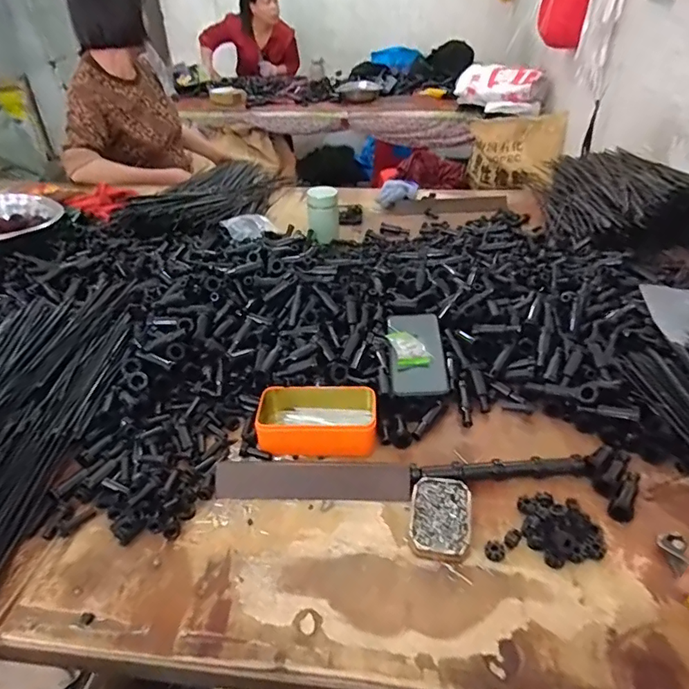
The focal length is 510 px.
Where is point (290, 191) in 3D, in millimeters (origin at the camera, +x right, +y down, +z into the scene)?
(-144, -405, 1340)

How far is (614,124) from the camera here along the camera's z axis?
4.563 ft

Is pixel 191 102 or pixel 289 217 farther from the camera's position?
pixel 191 102

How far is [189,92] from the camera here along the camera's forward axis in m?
2.391

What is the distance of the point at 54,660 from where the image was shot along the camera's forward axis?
1.495 ft

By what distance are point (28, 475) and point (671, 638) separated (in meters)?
0.656

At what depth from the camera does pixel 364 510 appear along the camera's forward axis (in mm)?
555

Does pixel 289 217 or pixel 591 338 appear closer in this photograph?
pixel 591 338

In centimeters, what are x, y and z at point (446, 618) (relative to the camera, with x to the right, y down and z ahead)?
(9.3, 24.9, 46.0)

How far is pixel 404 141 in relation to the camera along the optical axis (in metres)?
2.336

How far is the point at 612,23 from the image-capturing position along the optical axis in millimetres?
1346

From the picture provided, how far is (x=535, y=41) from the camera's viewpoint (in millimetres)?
2103

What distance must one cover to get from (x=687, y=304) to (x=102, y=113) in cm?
147.4

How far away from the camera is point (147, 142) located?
1.555m

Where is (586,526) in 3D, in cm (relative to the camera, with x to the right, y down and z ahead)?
(24.4, 18.3, 51.0)

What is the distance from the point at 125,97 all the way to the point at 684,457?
1585 millimetres

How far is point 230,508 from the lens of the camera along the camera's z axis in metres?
0.559

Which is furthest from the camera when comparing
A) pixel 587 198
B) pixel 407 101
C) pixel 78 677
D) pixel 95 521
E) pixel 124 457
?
pixel 407 101

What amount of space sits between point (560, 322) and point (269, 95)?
6.579ft

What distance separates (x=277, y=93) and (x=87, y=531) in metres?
2.201

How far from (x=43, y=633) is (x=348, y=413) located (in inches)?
14.85

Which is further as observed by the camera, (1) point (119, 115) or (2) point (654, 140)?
(1) point (119, 115)

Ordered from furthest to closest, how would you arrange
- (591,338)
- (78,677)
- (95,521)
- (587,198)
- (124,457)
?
(587,198)
(78,677)
(591,338)
(124,457)
(95,521)
